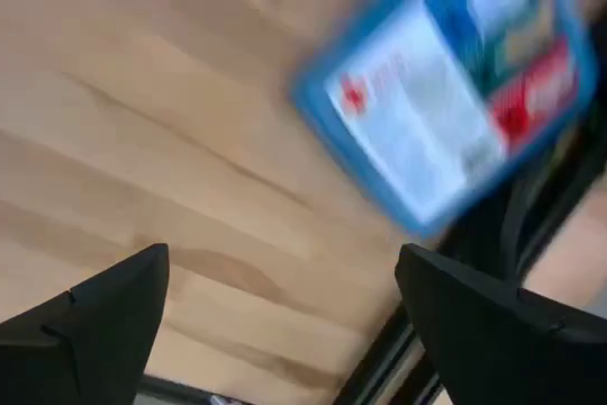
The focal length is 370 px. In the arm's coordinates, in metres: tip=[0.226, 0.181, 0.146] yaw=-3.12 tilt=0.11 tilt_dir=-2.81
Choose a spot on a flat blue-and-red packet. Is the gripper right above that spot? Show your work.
Flat blue-and-red packet: at (451, 107)
Going straight down, the gripper lands at: (248, 153)
Error right in the image: about 0.126 m
Error up in the image: about 0.036 m
Image right, in the arm's axes = (cos(yaw), sin(yaw)) = (cos(-3.12), sin(-3.12)) = (-1.000, -0.022)
Image up, in the arm's axes = (-sin(yaw), cos(yaw)) = (0.022, -1.000)
Move = error right * image right + error up * image up = 0.126 * (-1.000, -0.022) + 0.036 * (0.022, -1.000) = (-0.125, -0.039) m
Goal = tip + move = (0.226, 0.181) + (-0.125, -0.039) = (0.101, 0.142) m
Length of the move = sqrt((-0.125)^2 + (-0.039)^2) = 0.131 m
Lined up (within 0.02 m)? 0.131 >= 0.02, so no
